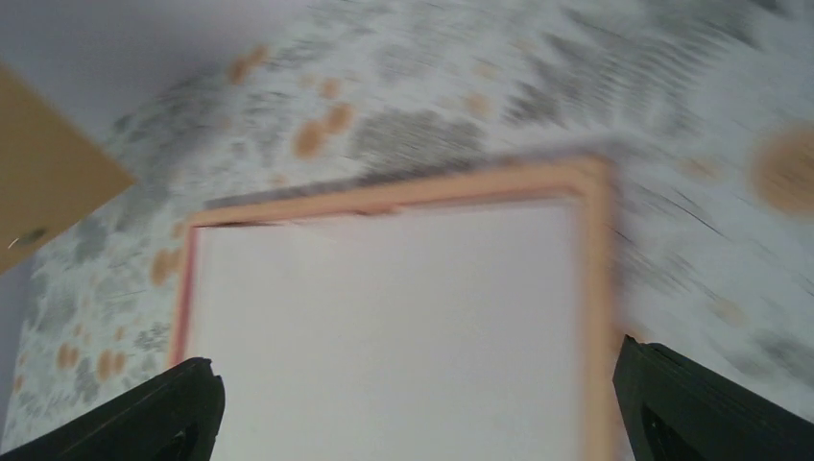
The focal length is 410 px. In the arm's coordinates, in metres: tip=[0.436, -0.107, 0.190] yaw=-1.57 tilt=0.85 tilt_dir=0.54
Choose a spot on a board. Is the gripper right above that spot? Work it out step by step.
Board: pixel (394, 311)
Going straight down, the gripper lands at: (575, 356)
Error right in the picture ≈ -0.129 m
Error up in the picture ≈ 0.032 m
Picture right, in the arm's axes = (cos(yaw), sin(yaw)) = (cos(-1.57), sin(-1.57)) = (0.001, -1.000)
Picture up, in the arm's axes = (-sin(yaw), cos(yaw)) = (1.000, 0.001)
Move = error right * picture right + error up * picture up = -0.129 * (0.001, -1.000) + 0.032 * (1.000, 0.001) = (0.032, 0.129) m
New position = tip + move = (0.436, -0.107) + (0.032, 0.129) = (0.468, 0.022) m
Length of the move = sqrt(0.032^2 + 0.129^2) = 0.133 m
Lined up (within 0.02 m)? 0.133 >= 0.02, so no
